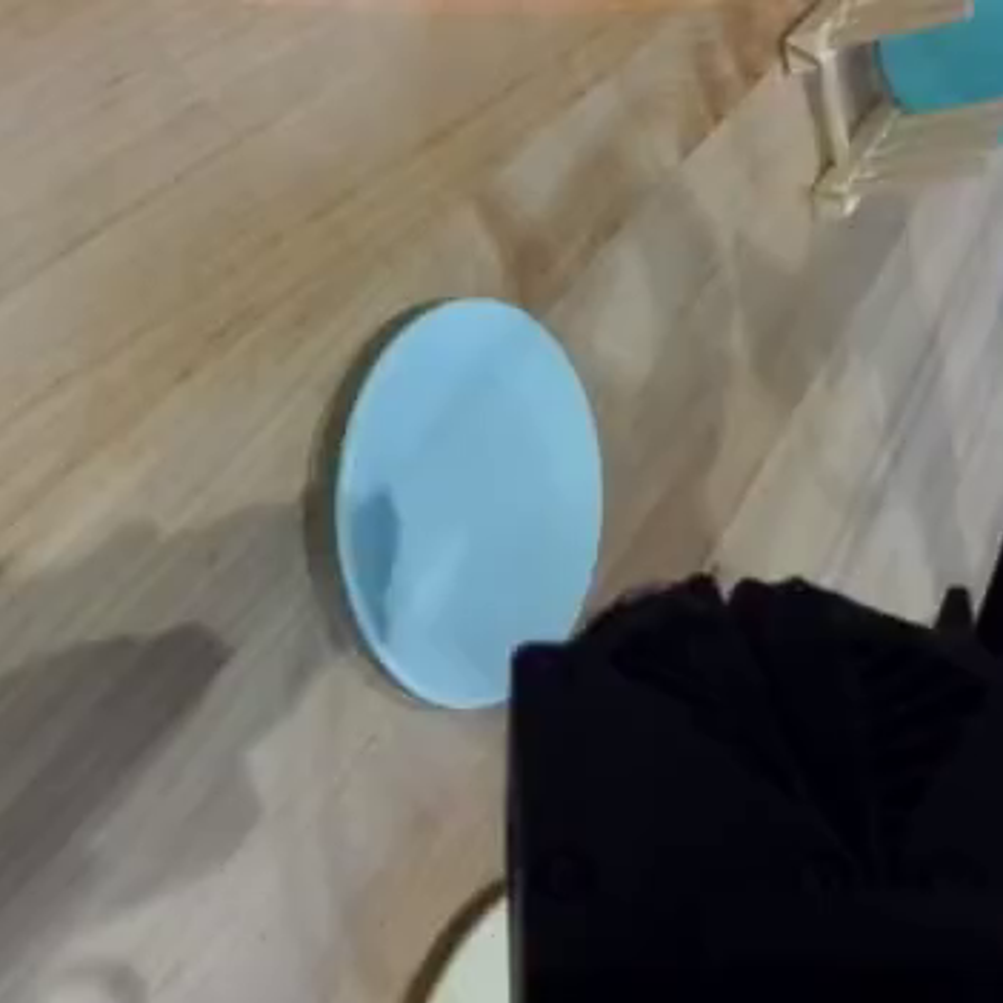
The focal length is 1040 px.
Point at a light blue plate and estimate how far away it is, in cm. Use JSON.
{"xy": [472, 458], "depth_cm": 29.7}
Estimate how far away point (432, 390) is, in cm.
28.1
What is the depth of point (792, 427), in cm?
47.8
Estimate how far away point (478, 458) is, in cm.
29.9
